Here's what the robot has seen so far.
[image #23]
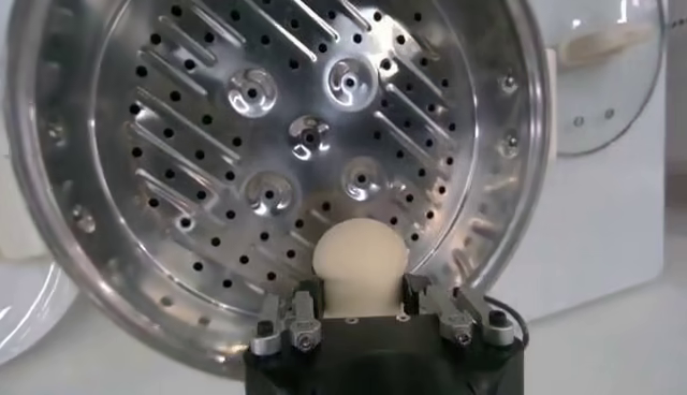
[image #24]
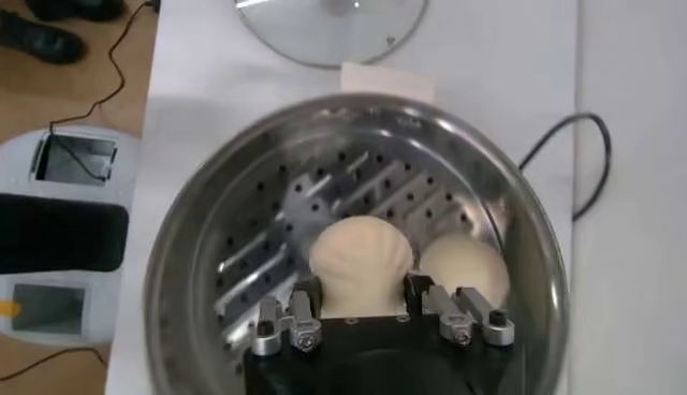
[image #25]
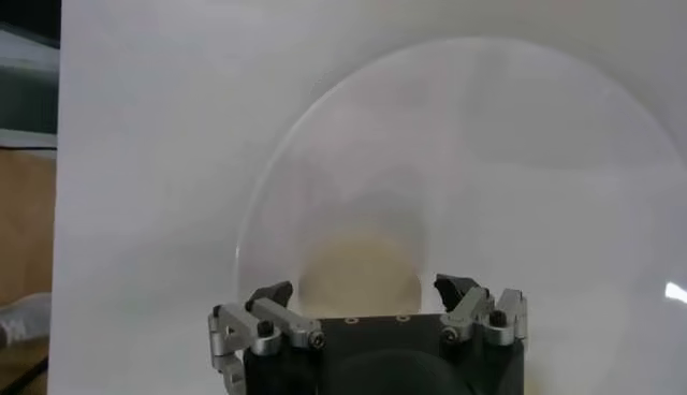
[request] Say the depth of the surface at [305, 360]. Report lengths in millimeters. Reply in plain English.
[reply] Looks like 138 millimetres.
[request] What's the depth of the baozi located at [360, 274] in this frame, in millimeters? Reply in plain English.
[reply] 237 millimetres.
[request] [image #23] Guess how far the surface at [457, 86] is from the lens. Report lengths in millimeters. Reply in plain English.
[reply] Estimated at 270 millimetres.
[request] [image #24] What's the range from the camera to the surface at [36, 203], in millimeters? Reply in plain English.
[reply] It's 739 millimetres away.
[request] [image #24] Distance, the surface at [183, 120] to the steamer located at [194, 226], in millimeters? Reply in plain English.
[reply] Around 243 millimetres.
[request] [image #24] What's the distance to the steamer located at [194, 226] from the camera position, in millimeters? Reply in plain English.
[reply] 273 millimetres from the camera.
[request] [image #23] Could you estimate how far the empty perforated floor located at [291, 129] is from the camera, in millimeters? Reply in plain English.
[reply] The depth is 254 millimetres.
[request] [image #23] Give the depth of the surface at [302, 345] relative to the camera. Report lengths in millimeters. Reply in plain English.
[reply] 144 millimetres, roughly.
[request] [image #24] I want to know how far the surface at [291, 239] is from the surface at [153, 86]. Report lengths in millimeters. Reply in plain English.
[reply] Straight line: 312 millimetres.
